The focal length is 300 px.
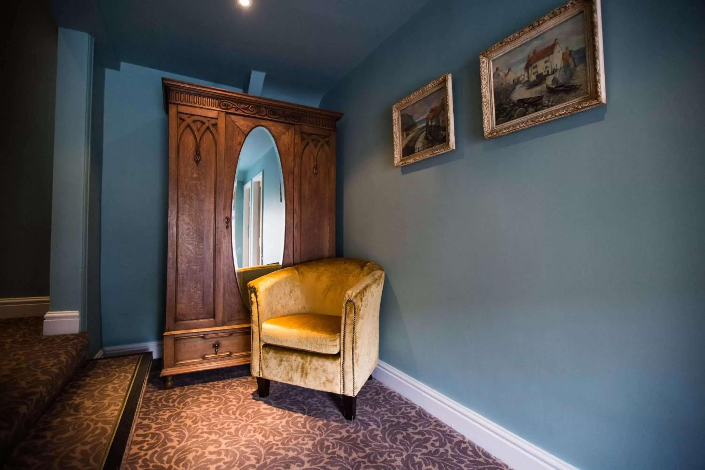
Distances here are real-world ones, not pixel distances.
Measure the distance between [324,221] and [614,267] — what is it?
6.62ft

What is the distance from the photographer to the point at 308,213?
2652 mm

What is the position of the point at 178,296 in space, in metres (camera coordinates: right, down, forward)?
(-1.26, 0.45, 2.21)

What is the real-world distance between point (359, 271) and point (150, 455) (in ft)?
5.02

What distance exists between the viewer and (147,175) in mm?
2764

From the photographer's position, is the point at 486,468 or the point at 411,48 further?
the point at 411,48

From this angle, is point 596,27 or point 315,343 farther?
point 315,343

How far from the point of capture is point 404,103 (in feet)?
6.83

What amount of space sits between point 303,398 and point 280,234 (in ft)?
4.12

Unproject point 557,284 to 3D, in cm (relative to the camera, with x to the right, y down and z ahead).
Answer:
(87, 21, 130)

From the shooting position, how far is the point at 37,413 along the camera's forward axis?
1335 millimetres

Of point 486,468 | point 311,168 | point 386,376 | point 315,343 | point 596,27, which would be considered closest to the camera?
point 596,27

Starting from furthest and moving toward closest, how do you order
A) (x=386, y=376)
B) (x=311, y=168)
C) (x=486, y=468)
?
(x=311, y=168) → (x=386, y=376) → (x=486, y=468)

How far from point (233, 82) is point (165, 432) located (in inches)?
116

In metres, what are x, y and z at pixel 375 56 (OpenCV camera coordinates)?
(0.19, -1.47, 2.49)

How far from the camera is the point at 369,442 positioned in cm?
159

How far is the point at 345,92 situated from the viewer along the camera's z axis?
295cm

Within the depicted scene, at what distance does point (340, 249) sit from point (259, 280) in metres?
1.02

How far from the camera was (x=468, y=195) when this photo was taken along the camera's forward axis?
1705 mm

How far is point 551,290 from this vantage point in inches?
51.9

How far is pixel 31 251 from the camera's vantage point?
8.18 ft

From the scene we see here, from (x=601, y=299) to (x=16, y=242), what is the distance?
12.8 feet

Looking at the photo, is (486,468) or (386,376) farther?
(386,376)
